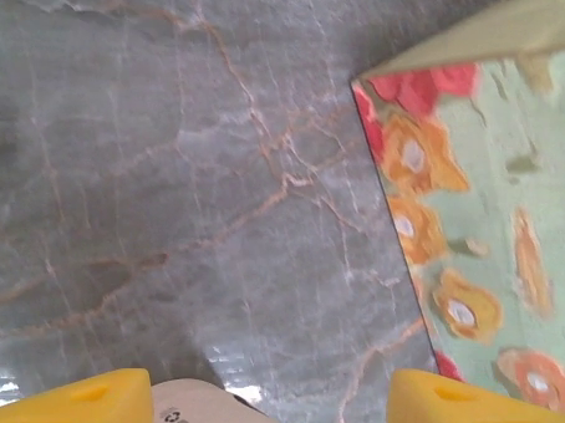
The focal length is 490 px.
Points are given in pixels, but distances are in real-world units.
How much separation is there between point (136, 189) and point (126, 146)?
0.047 feet

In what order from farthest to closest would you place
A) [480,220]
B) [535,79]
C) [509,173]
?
1. [480,220]
2. [509,173]
3. [535,79]

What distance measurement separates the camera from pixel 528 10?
0.581 feet

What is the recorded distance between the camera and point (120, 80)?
15.0 centimetres

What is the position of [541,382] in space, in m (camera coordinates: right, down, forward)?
(0.104, 0.069, 0.200)

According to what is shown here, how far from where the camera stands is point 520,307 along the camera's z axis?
190mm

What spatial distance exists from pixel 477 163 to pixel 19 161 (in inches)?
5.80

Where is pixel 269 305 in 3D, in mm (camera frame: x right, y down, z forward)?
(-5, 37, 193)

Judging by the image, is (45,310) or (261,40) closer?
(45,310)

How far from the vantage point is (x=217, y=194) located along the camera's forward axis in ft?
0.570

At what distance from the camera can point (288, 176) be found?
189 millimetres

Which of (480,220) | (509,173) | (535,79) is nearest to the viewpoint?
(535,79)

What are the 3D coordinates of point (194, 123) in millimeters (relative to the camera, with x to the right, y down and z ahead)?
(-30, -30, 166)

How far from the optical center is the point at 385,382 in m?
0.236

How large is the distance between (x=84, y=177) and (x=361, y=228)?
11.7 cm

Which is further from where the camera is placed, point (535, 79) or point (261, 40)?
point (261, 40)

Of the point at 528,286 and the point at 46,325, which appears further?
the point at 528,286

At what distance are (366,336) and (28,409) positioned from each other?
17.3 cm

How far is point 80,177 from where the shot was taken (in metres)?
0.147

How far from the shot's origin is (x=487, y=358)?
0.221 m

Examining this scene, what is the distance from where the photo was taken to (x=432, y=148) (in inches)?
7.23

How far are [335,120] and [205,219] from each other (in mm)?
68

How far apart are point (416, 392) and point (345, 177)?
132 mm
